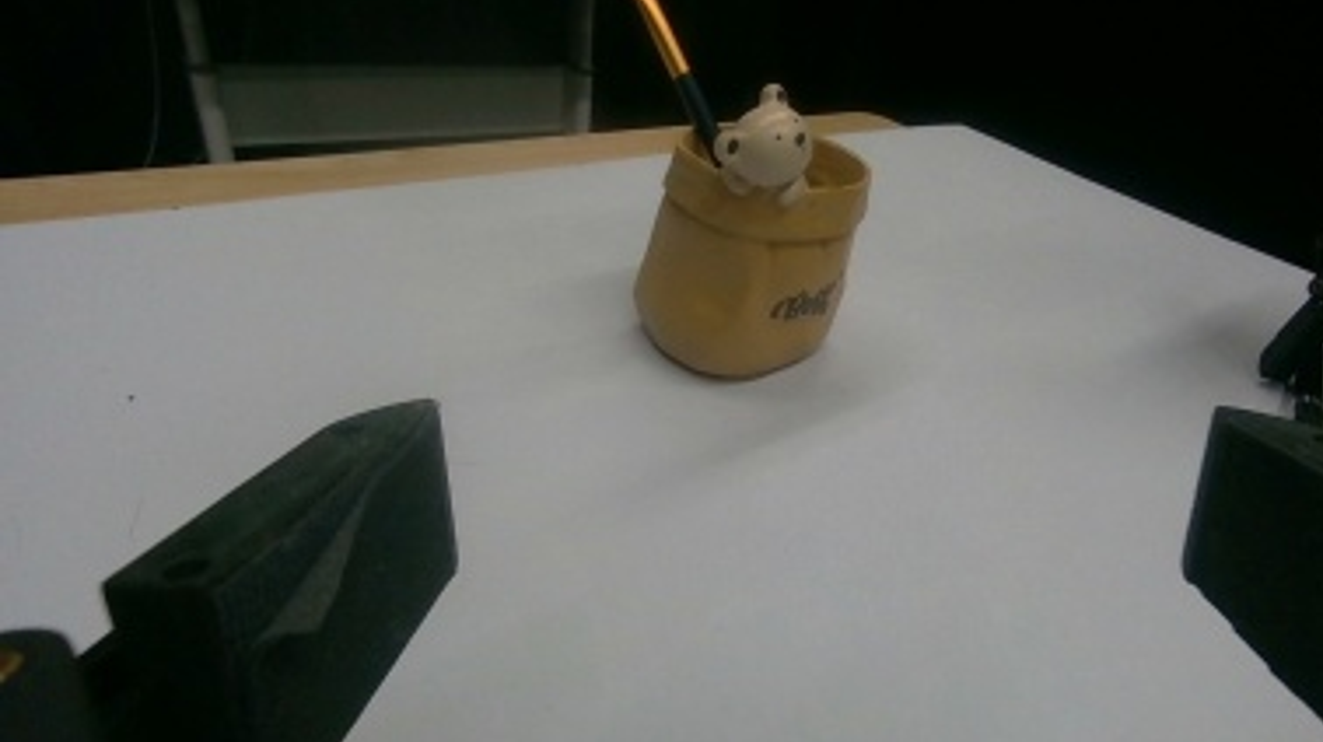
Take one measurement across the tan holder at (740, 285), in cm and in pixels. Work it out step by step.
True span ~ 7.5 cm
Edges: (656, 225), (844, 279)
Apparent span = sqrt((844 - 656)**2 + (279 - 225)**2) = 196 px
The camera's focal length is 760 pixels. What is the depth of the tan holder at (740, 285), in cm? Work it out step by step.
Distance from the camera = focal length * true span / apparent span = 760 * 7.5 / 196 = 29.1 cm
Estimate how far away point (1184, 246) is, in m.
0.519
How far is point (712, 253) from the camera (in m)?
0.269
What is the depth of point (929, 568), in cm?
23.3
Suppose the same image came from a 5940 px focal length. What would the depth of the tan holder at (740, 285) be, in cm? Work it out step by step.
Distance from the camera = focal length * true span / apparent span = 5940 * 7.5 / 196 = 227.3 cm
